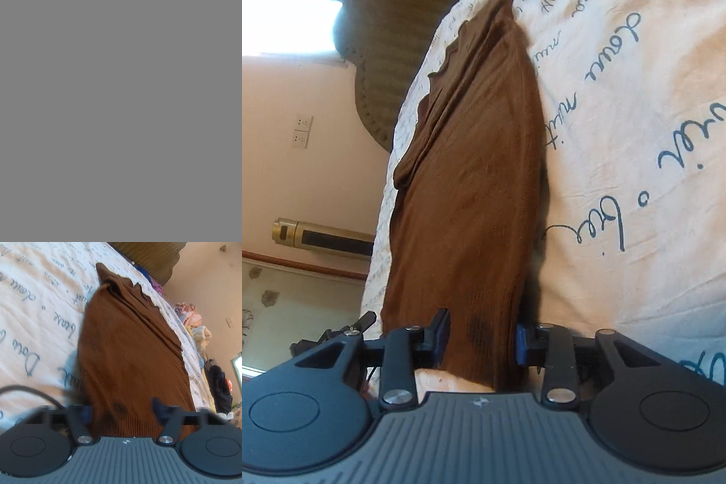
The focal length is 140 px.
Going by depth from the camera, is the surface at 126,331 the nearer one relative to the surface at 182,365? Return JSON.
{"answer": true}

Going by depth from the camera, is the brown knit garment near 127,345 the nearer one relative to the white bedsheet near 25,307? Return JSON.
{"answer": false}

Going by depth from the camera, is the olive ribbed cushion near 150,256 the nearer one relative to the surface at 147,275? Return JSON.
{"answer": false}

Going by depth from the camera, is the surface at 85,346 the nearer one relative to the surface at 46,320? Return JSON.
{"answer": false}

How far is the surface at 79,394 from me, looking through this camera in inches? Return JSON.
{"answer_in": 5.4}

If you stretched a string from the white bedsheet near 25,307 straight to the brown knit garment near 127,345, how long would it be in inches? Return JSON.
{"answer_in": 7.0}

